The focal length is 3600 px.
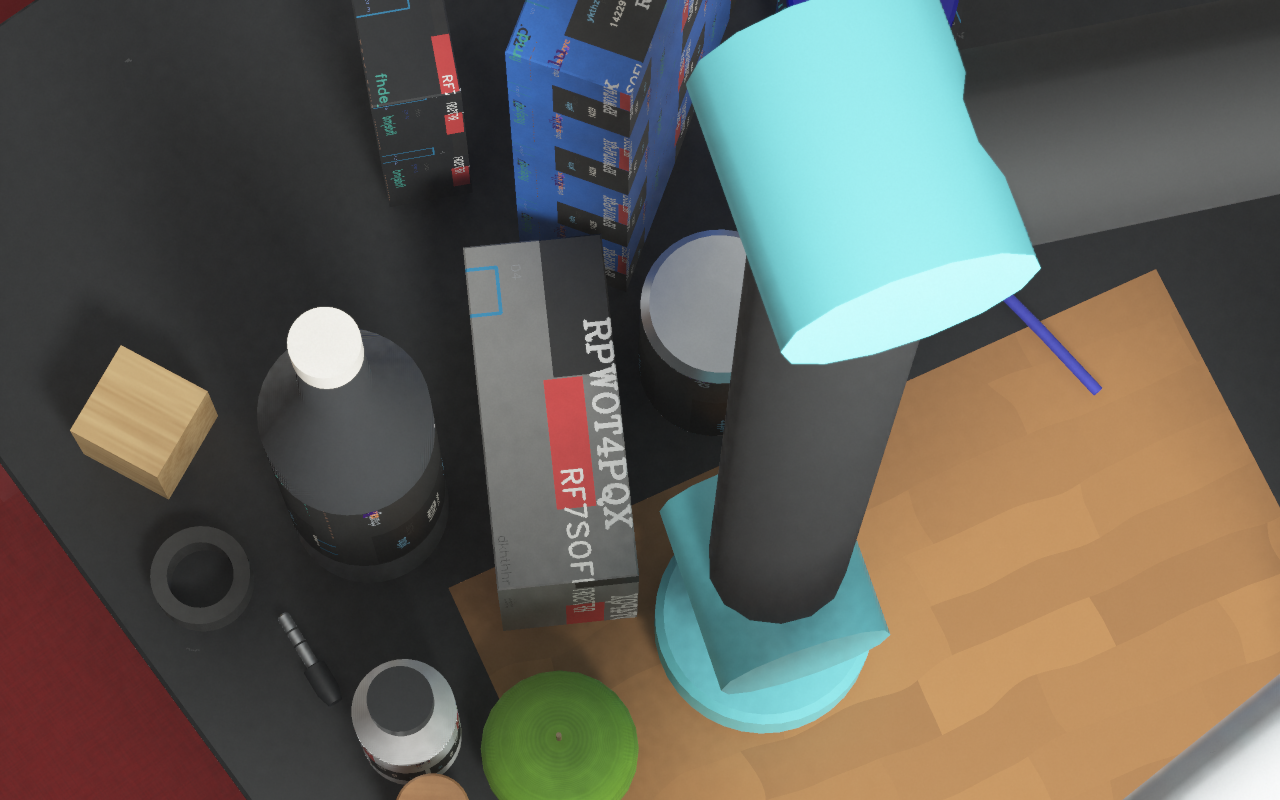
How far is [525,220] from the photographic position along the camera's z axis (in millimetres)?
1717

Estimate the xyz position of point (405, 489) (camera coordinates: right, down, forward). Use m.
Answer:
(-0.103, 0.040, 1.587)

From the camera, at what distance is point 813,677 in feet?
5.55

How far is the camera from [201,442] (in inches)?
68.95

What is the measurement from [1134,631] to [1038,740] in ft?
0.23

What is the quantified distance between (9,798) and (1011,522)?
1.01 m

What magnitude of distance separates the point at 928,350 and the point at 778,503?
44.2 cm

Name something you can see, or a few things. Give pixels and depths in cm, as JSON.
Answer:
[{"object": "plug", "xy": [314, 668], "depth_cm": 171.4}]

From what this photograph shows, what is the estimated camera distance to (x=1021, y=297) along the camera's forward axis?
1.78 m

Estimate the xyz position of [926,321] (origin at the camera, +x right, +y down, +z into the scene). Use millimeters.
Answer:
(84, -23, 1058)

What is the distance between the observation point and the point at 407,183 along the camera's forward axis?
175.2 cm

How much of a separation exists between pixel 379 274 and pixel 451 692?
23.7 cm

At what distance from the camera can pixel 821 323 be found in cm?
101.8

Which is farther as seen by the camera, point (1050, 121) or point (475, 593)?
point (475, 593)

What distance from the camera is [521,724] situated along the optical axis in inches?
65.17

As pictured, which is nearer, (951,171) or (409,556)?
(951,171)

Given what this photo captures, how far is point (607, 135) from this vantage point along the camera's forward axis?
155.0 centimetres

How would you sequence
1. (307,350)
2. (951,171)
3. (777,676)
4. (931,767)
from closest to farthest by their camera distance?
(951,171), (307,350), (777,676), (931,767)
